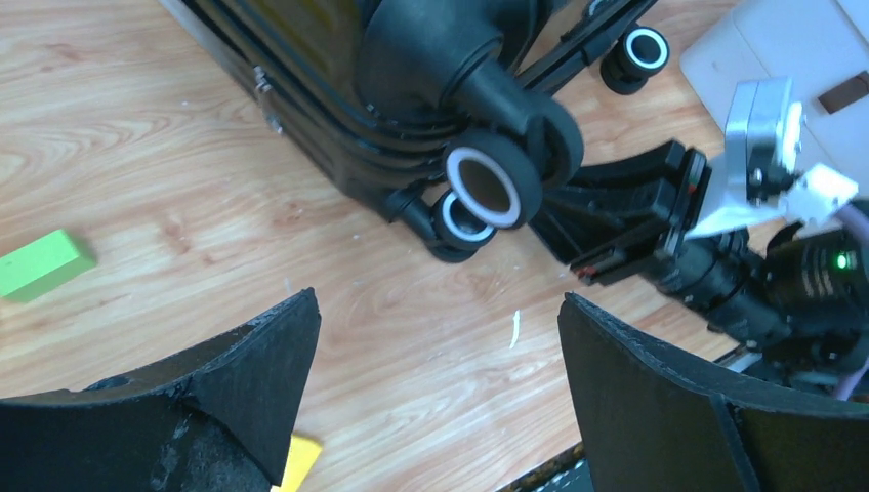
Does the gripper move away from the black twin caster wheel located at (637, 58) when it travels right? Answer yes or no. No
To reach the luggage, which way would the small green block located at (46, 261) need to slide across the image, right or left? right
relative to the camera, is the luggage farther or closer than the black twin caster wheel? closer
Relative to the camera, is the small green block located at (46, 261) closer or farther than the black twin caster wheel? closer
